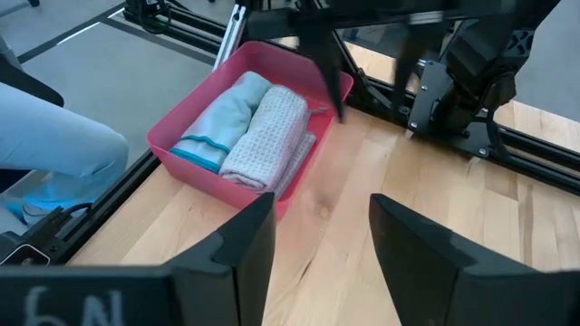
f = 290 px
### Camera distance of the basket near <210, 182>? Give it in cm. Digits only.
33.4

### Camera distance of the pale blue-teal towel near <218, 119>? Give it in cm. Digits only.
39.4

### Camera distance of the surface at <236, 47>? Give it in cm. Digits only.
46.1

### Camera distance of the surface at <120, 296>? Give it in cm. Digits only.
3.5

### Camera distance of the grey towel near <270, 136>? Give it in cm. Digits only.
37.8

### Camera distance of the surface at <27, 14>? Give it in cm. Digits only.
189.1

